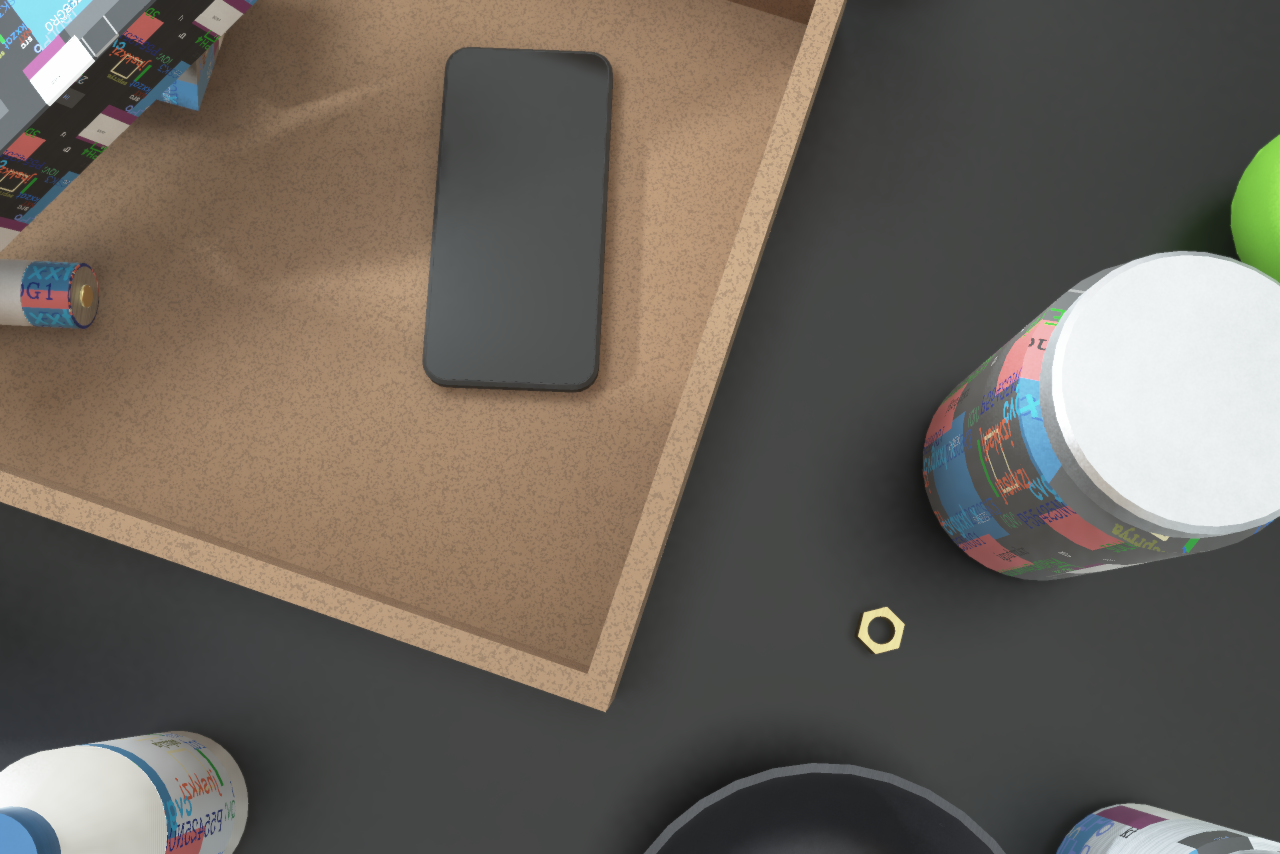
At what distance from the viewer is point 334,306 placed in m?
0.488

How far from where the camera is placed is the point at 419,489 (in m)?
0.474

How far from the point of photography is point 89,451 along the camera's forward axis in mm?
477

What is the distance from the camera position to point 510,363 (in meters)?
0.475

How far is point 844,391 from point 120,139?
1.044 ft

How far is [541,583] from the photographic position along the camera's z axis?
18.37 inches

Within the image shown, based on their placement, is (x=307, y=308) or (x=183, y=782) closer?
(x=183, y=782)

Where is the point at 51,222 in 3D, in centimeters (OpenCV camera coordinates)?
(-24.3, -8.4, 49.5)

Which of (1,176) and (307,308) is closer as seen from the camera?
(1,176)

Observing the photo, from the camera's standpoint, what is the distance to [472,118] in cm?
49.5

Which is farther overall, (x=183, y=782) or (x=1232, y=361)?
(x=183, y=782)

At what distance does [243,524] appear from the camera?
0.471 metres

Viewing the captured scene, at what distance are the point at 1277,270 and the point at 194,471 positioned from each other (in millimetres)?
424

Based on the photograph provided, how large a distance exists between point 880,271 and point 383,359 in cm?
20.6

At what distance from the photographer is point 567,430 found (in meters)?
0.478

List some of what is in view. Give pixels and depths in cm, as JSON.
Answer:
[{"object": "battery", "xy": [47, 294], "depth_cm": 46.2}, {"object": "nut", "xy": [893, 625], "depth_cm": 46.0}]

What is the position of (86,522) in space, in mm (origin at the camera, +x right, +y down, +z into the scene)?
(-163, 28, 354)

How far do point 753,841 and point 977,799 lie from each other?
0.088 meters
